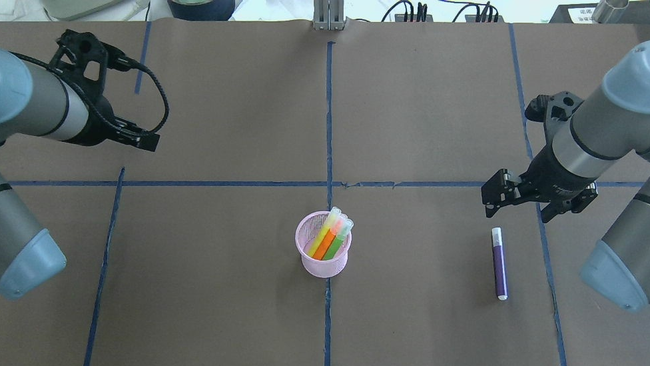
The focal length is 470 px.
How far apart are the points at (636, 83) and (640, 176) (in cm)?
55.7
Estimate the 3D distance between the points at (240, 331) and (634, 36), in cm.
104.7
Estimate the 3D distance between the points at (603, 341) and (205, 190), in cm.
76.2
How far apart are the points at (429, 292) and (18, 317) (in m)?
0.709
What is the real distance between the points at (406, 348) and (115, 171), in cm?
64.0
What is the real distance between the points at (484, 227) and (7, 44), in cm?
108.4
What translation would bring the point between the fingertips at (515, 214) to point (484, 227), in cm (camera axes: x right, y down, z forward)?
-1.1, 1.7, 12.6
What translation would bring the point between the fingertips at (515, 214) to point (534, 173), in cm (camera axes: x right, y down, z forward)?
-2.1, -4.7, -12.2
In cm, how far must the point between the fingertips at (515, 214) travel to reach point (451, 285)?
17.0
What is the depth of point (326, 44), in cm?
102.0
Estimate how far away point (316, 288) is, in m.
0.827
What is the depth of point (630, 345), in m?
0.795
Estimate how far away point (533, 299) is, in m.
0.821
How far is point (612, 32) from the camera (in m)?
1.034
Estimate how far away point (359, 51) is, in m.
1.016
